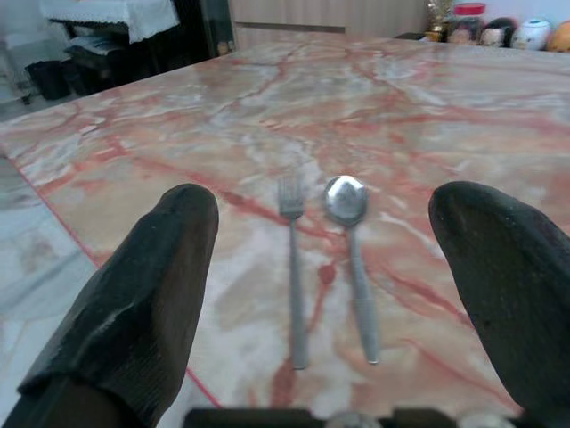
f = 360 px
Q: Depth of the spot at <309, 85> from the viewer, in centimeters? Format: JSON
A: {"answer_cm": 66.9}
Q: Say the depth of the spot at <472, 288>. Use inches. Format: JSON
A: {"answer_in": 3.3}
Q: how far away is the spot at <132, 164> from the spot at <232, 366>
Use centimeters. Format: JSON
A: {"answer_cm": 32.3}
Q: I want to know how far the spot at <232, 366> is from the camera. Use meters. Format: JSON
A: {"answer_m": 0.225}
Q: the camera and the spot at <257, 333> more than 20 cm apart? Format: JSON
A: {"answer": true}
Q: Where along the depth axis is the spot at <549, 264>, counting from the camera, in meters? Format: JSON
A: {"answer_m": 0.062}
